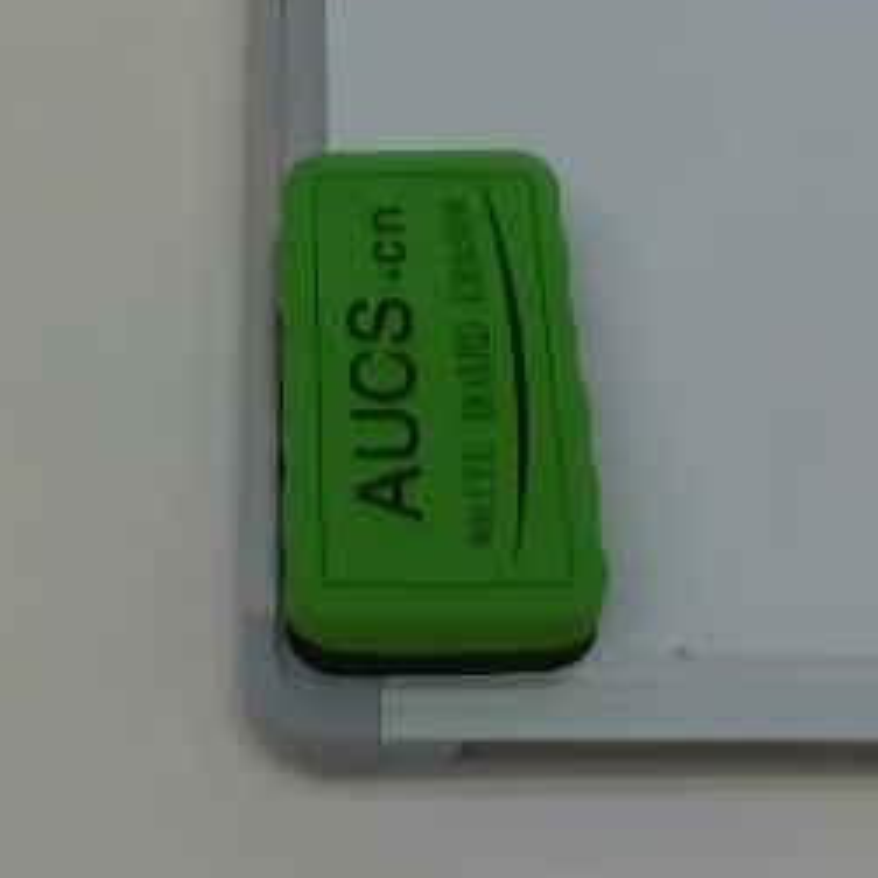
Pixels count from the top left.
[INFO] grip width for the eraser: 0.060 m
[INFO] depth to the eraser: 0.414 m
